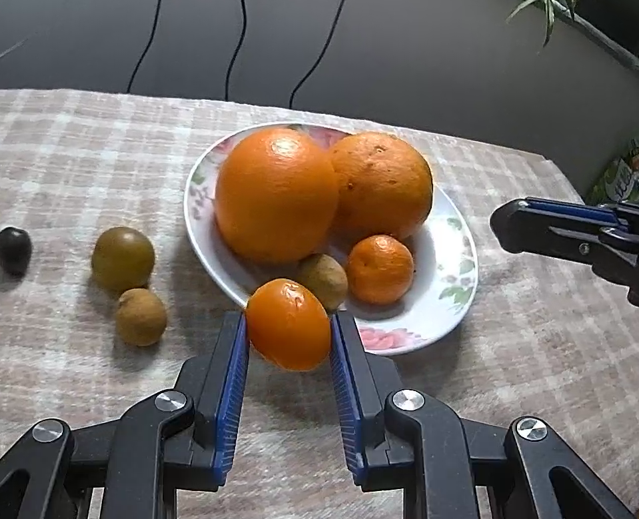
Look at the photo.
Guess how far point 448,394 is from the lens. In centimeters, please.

around 21.0 centimeters

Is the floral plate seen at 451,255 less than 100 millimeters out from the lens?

no

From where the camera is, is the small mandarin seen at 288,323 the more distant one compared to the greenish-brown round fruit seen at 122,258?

no

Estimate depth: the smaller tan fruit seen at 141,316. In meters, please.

around 0.169 meters

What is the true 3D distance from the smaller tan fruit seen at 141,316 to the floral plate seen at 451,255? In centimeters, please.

around 18.3 centimeters

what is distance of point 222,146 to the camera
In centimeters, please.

around 24.2 centimeters

